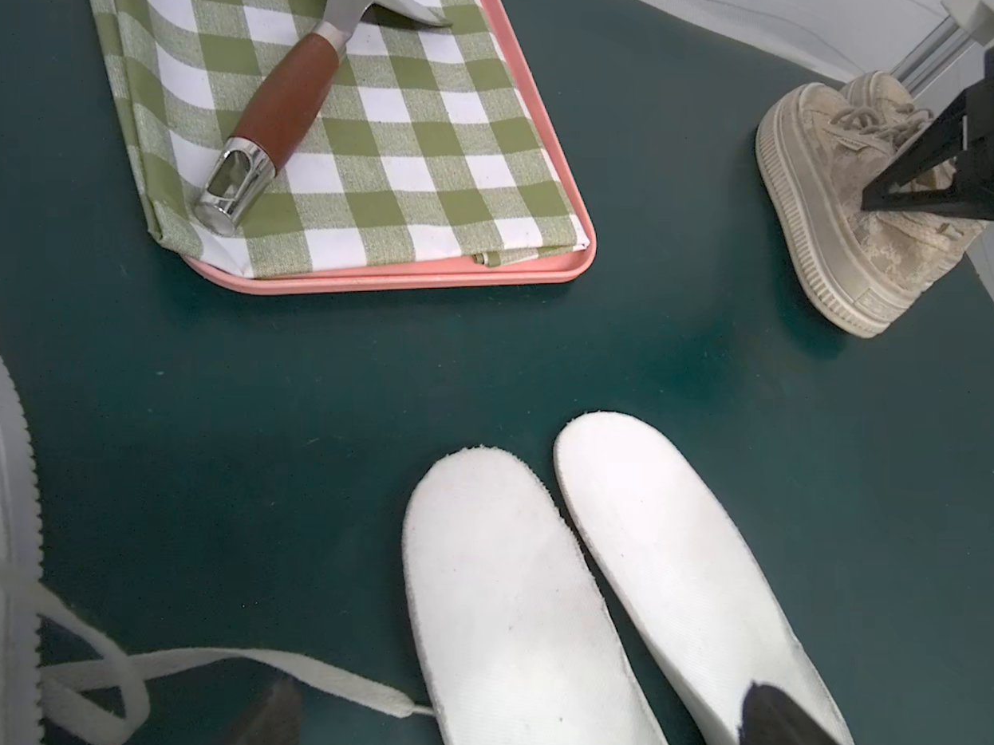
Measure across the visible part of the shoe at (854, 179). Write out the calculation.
Actual span ~ 19.0 cm
Edges: (806, 85), (916, 299)
Apparent span = sqrt((916 - 806)**2 + (299 - 85)**2) = 241 px
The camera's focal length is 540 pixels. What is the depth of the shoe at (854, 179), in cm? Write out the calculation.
Distance from the camera = focal length * actual span / apparent span = 540 * 19.0 / 241 = 42.6 cm
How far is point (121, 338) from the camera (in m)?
0.199
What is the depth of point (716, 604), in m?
0.242
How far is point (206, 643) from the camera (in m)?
0.175
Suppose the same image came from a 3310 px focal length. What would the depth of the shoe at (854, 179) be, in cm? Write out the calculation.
Distance from the camera = focal length * actual span / apparent span = 3310 * 19.0 / 241 = 261.0 cm
